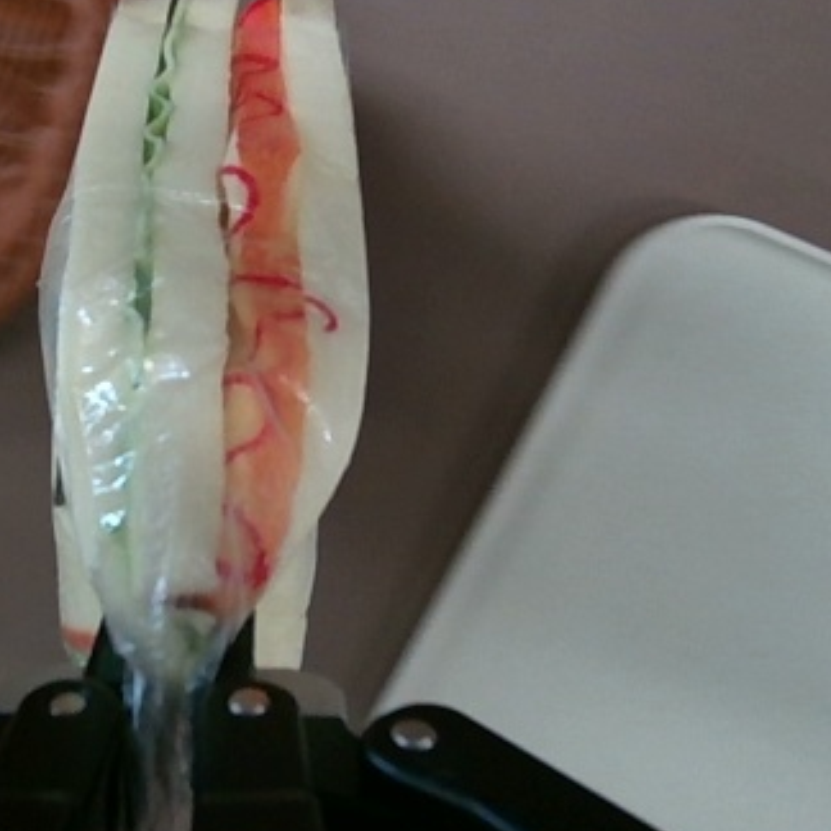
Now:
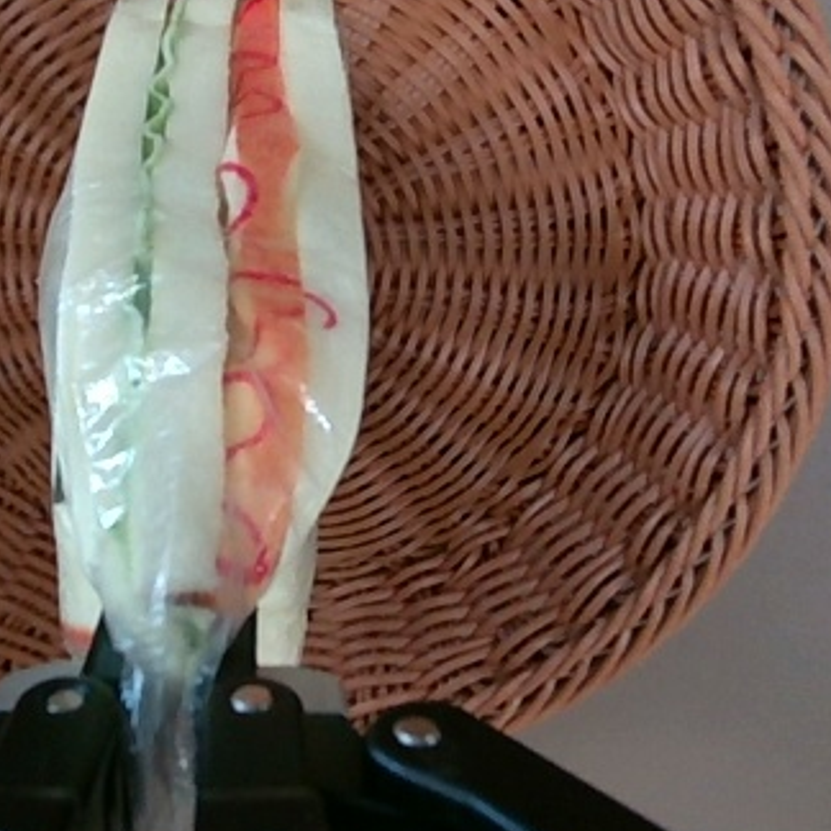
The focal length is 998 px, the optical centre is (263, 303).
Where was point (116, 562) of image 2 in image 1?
moved
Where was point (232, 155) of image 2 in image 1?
moved
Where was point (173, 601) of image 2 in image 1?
moved
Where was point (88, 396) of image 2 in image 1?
moved
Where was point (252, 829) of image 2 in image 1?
on the gripper
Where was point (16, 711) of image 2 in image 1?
on the gripper
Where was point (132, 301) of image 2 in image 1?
moved
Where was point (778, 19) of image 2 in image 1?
out of view
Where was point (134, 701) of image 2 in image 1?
moved
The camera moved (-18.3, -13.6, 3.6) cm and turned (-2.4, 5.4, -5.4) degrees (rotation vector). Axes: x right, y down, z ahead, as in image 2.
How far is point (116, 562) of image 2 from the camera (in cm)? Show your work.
In image 1: it moved, so can't triangulate
Depth ~ 12.9 cm
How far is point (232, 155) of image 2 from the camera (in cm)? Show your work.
In image 1: it moved, so can't triangulate
Depth ~ 15.5 cm
